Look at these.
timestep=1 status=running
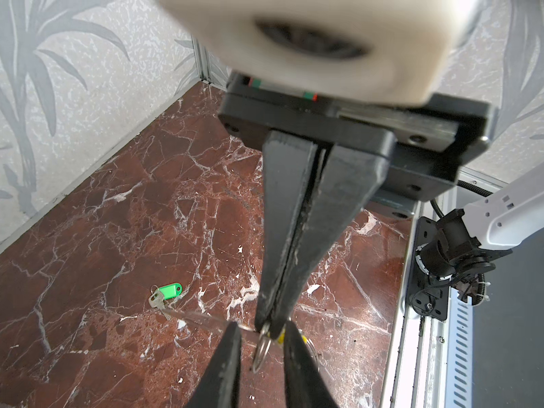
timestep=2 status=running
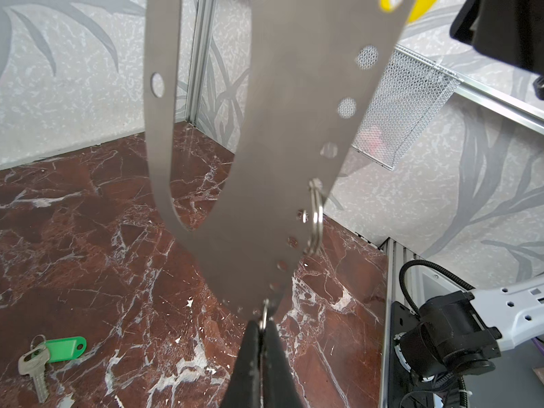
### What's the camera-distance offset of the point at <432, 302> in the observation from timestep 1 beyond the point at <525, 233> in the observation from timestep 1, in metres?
Around 0.121 m.

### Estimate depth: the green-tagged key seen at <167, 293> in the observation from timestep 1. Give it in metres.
Around 0.408 m.

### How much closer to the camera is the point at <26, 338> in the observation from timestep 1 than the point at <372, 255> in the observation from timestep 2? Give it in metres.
0.238 m.

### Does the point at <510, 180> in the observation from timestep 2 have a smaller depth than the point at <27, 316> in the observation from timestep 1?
No.

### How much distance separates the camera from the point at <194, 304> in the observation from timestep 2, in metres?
Around 0.348 m.

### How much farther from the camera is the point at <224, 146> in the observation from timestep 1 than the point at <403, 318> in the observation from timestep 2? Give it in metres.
0.132 m.

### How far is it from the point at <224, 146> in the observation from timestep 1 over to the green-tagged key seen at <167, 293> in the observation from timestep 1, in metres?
Around 0.361 m.

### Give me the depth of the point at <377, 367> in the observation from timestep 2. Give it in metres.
Around 0.390 m.

